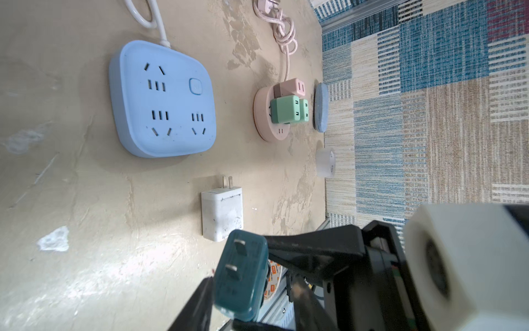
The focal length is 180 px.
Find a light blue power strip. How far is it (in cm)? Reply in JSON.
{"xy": [163, 100], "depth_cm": 17.4}
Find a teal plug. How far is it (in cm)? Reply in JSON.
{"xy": [240, 275], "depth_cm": 10.5}
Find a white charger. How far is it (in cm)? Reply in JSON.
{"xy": [222, 211], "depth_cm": 23.1}
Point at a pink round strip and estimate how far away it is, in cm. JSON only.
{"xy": [262, 112], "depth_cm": 33.0}
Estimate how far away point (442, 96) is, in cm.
56.1
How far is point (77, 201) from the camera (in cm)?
14.7
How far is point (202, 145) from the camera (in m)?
0.209
